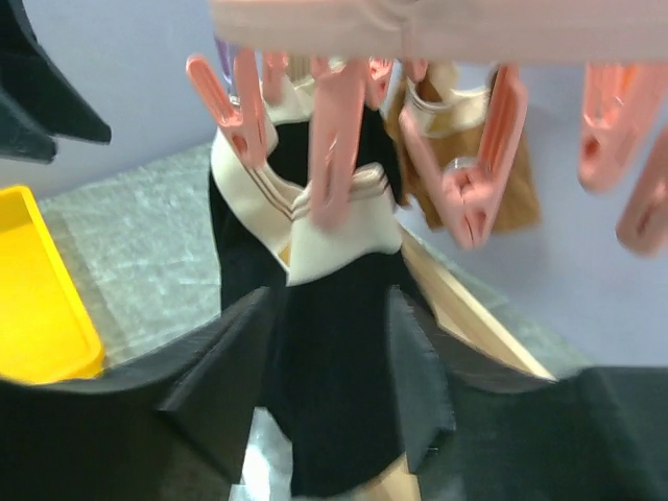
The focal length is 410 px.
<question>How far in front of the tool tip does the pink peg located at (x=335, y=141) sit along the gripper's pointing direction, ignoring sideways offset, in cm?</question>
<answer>4.1 centimetres.</answer>
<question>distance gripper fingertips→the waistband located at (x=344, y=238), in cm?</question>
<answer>3.6 centimetres.</answer>
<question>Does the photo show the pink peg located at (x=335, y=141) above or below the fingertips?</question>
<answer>Above.</answer>
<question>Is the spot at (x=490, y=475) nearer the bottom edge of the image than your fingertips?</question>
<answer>Yes.</answer>
